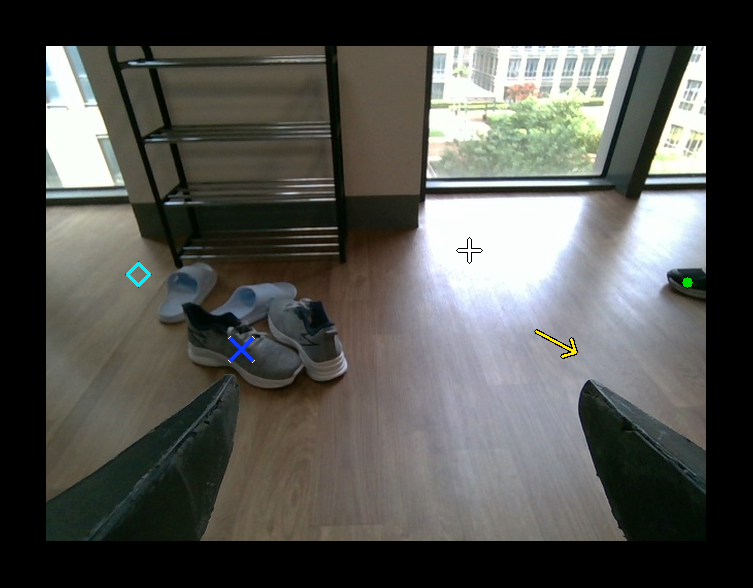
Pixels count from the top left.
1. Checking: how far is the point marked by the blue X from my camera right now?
roughly 80.3 cm
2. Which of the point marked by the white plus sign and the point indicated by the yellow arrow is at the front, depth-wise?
the point indicated by the yellow arrow
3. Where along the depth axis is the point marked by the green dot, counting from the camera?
roughly 109.4 cm
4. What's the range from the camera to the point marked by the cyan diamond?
roughly 119.5 cm
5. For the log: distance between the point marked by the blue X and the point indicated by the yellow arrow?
roughly 71.0 cm
